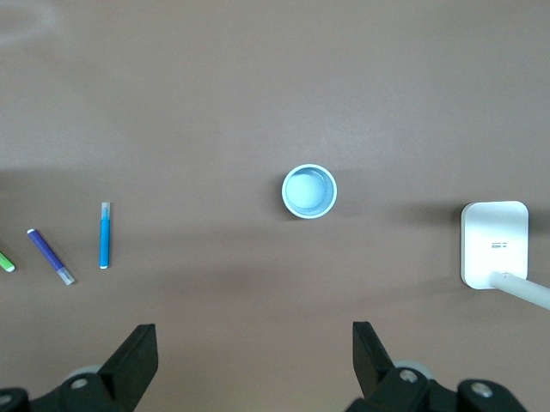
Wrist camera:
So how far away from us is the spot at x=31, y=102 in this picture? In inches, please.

Around 25.1 inches.

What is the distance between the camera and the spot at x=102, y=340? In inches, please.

Depth: 26.7 inches.

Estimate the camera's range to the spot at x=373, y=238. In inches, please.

Close to 25.6 inches.

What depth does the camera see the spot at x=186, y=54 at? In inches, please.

About 24.6 inches from the camera.

